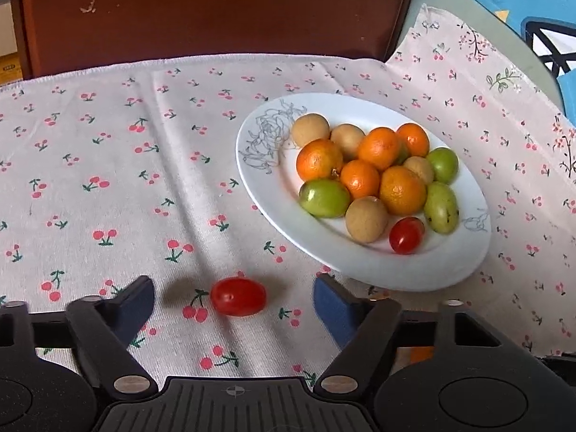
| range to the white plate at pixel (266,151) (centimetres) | 25 |
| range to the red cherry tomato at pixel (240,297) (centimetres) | 16 |
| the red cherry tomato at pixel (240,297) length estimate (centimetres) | 3 |
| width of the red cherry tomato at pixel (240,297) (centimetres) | 2 |
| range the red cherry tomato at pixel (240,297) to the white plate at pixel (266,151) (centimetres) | 12 |
